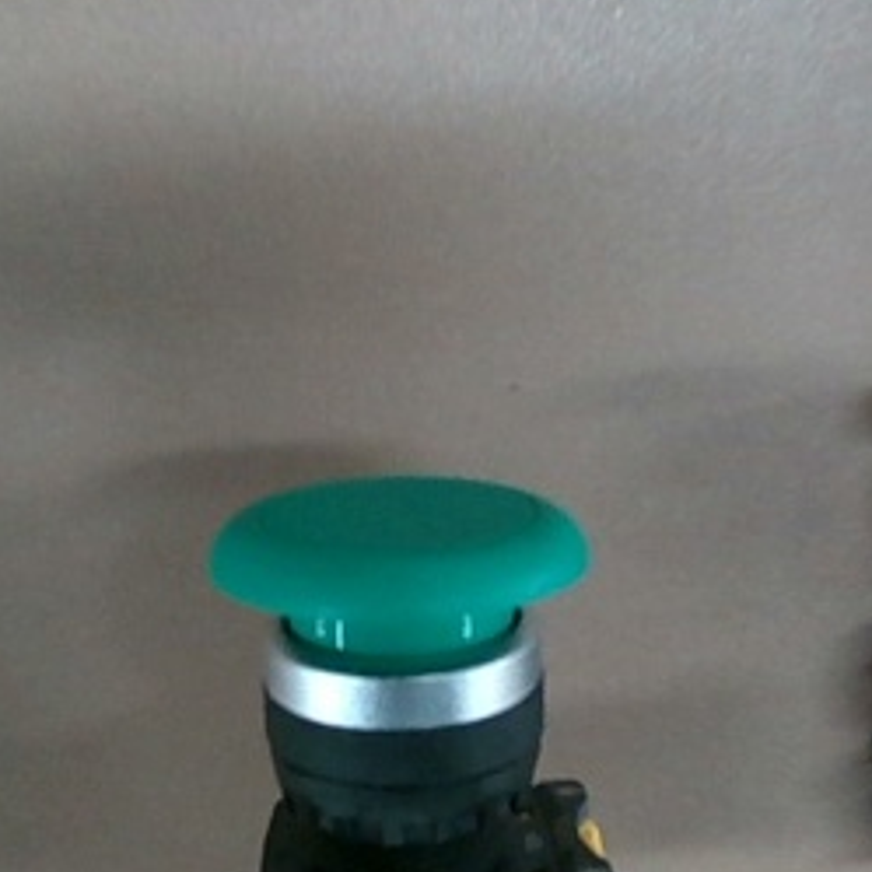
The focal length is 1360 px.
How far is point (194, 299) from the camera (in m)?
0.19
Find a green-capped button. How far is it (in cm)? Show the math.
Location: (390, 572)
Endpoints: (211, 574), (583, 574)
Size in pixels = 583 - 211 = 372 px
Real size: about 3.7 cm
Distance from the camera = focal length * real size / size in pixels = 1360 * 3.7 / 372 = 13.5 cm
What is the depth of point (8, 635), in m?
0.20
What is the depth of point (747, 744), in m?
0.21
